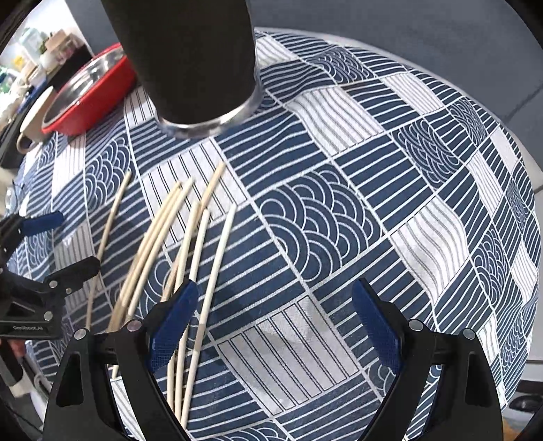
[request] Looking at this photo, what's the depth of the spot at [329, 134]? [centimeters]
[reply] Roughly 17.5 cm.
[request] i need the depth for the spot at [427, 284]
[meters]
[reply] It's about 0.133 m away.
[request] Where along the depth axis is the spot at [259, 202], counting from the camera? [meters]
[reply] About 0.156 m.
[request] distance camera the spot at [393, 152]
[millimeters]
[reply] The camera is 170 mm from the spot at [393, 152].
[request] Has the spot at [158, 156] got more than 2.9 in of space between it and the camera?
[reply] yes
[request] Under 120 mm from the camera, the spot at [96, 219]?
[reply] no
